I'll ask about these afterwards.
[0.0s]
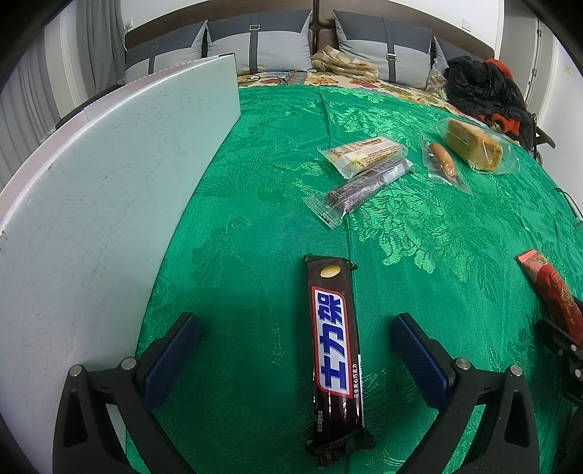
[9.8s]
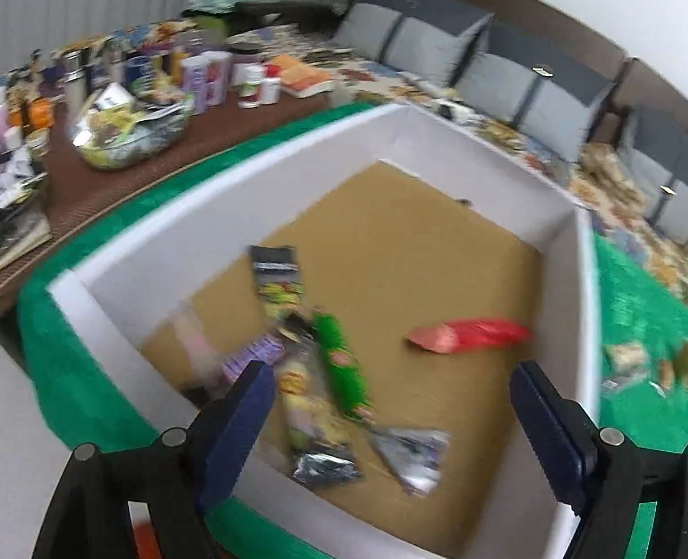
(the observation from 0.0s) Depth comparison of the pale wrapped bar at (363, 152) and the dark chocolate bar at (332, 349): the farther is the pale wrapped bar.
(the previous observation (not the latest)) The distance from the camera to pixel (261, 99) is 33.0 centimetres.
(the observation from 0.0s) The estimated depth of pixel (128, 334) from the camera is 9.3 centimetres.
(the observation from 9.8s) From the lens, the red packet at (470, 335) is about 30.1 centimetres away.
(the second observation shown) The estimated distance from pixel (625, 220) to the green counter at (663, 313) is 63.2 centimetres.
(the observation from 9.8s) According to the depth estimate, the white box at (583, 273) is 28.0 centimetres from the camera.
